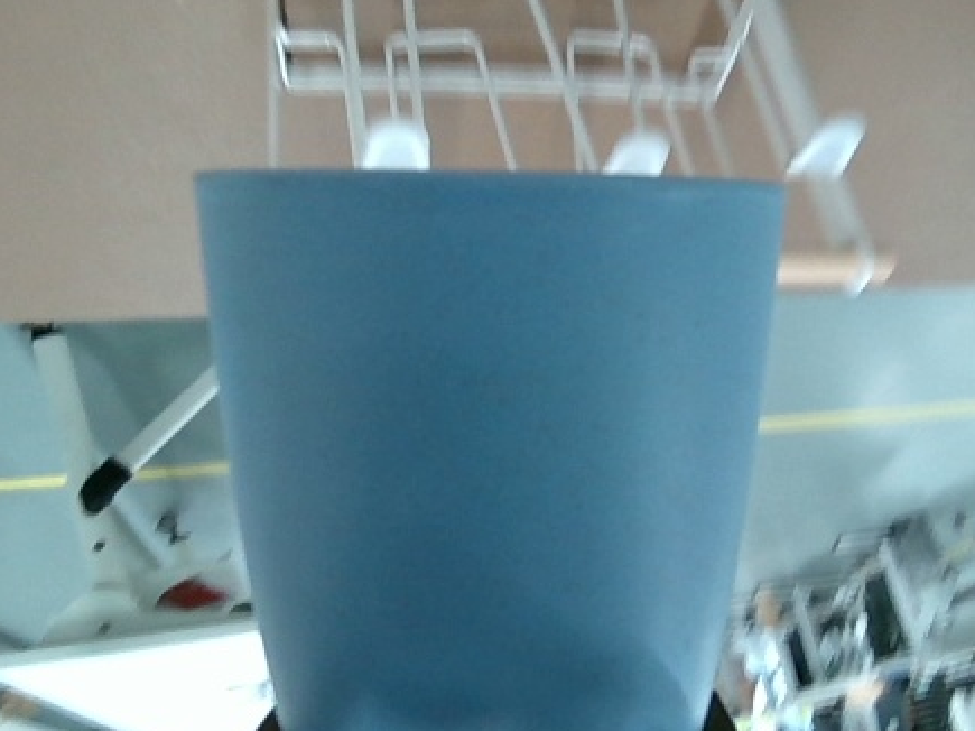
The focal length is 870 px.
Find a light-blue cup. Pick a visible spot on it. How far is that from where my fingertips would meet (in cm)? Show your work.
Where the fingertips would meet: at (503, 723), depth: about 16.4 cm
Light-blue cup: at (487, 523), depth: about 9.4 cm
Forward = object depth - fingertip depth = 9.4 - 16.4 = -7.0 cm
Right of the fingertips: about 0.3 cm
Down from the fingertips: about -4.8 cm
Distance = sqrt(forward^2 + right^2 + down^2) = sqrt((-7.0)^2 + 0.3^2 + (-4.8)^2) = 8.5 cm
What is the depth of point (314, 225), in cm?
8.4
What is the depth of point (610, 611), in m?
0.102
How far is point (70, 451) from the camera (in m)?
1.708
